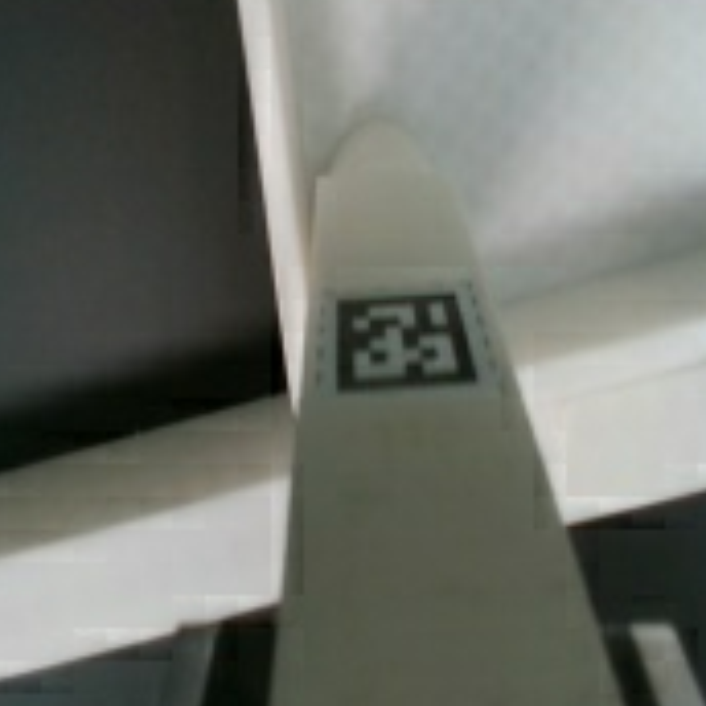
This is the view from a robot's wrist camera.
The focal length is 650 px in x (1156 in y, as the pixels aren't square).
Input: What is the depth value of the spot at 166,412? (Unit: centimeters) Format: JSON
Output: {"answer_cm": 19.4}
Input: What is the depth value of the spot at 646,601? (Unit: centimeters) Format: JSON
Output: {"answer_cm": 20.9}
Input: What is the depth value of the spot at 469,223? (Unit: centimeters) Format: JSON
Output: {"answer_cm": 18.0}
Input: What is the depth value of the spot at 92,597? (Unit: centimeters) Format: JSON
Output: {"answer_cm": 17.3}
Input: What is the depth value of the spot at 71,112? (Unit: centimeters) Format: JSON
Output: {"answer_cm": 17.6}
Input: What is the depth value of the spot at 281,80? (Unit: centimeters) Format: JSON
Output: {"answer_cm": 15.4}
